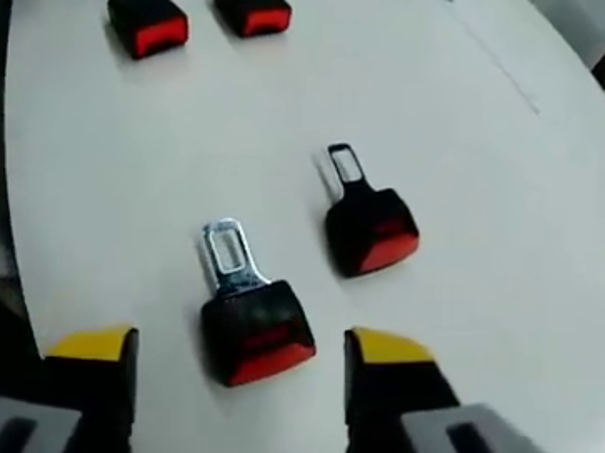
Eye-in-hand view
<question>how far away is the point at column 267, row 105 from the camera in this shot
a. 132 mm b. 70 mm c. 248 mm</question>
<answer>c.</answer>
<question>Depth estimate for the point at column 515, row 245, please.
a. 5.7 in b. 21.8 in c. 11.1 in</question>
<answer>c.</answer>
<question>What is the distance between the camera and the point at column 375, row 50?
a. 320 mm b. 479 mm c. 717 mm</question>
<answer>a.</answer>
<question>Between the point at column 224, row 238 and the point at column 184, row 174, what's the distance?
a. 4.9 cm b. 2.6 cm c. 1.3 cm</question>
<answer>a.</answer>
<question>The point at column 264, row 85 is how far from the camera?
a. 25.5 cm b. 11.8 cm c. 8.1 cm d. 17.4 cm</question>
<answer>a.</answer>
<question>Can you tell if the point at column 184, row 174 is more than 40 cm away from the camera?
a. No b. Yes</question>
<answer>a.</answer>
